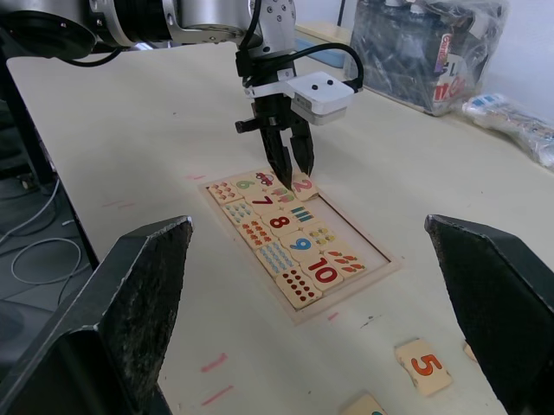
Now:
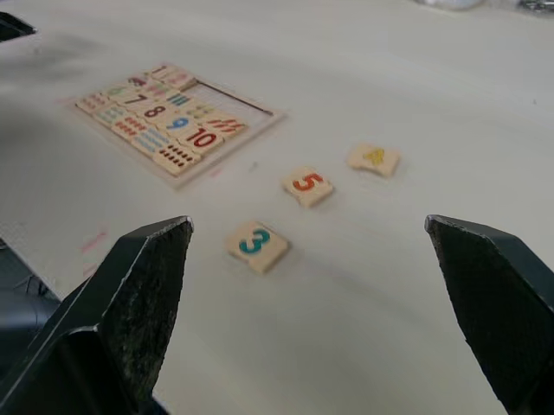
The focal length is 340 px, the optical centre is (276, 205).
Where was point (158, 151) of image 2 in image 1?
[282, 274]
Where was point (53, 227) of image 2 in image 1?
[179, 331]
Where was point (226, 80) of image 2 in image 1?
[346, 204]
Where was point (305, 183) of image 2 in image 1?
[424, 366]
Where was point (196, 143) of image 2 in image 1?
[318, 276]
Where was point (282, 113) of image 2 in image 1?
[399, 263]
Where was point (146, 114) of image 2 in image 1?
[271, 223]
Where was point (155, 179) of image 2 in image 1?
[276, 305]
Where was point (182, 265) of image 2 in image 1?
on the gripper
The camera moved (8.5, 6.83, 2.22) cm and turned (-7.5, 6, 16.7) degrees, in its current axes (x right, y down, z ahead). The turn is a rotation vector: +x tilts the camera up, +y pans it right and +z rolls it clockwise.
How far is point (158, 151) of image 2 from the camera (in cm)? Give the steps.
Same point in image 1: (282, 274)
Lens distortion: small
With the camera's turn undone = (282, 274) rotated by (7.5, -6, -16.7) degrees = (260, 230)
Disparity in x = 260 - 158 = 102 px
Pixels from centre = 260 - 276 = -16 px
Depth = (focal length × move right - pixels from centre × move ahead) / disparity = (340 × 8.5 - (-16) × 2.22) / 102 = (2890 - (-35.52)) / 102 = 2925.52 / 102 = 28.7 cm
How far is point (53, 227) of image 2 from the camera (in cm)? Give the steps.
Same point in image 1: (179, 331)
Lens distortion: small
With the camera's turn undone = (179, 331) rotated by (7.5, -6, -16.7) degrees = (179, 313)
Disparity in x = 179 - 53 = 126 px
Pixels from centre = 179 - 276 = -97 px
Depth = (focal length × move right - pixels from centre × move ahead) / disparity = (340 × 8.5 - (-97) × 2.22) / 126 = (2890 - (-215.34)) / 126 = 3105.34 / 126 = 24.6 cm
